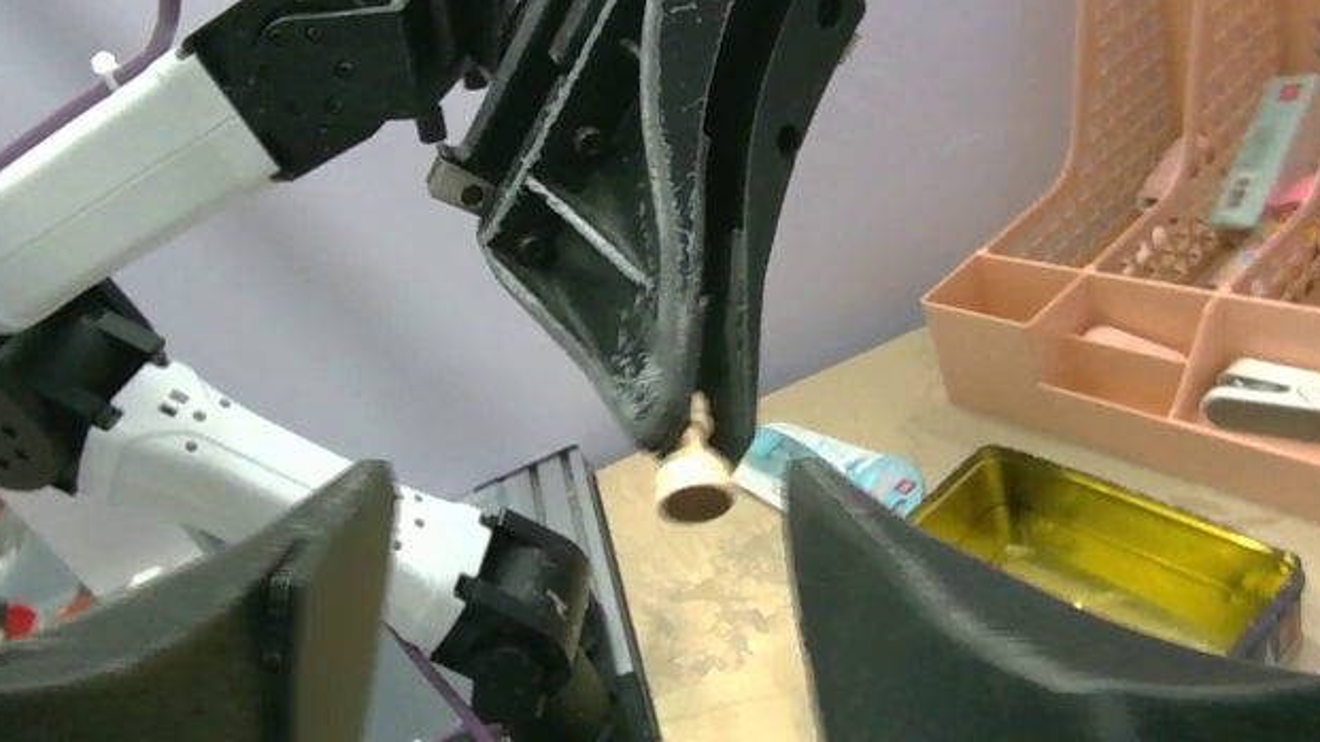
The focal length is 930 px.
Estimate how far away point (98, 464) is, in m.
0.423
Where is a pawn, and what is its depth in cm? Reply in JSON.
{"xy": [691, 473], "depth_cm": 18.0}
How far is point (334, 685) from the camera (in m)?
0.112
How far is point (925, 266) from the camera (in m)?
0.772
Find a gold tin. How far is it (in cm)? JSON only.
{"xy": [1110, 549], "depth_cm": 50.2}
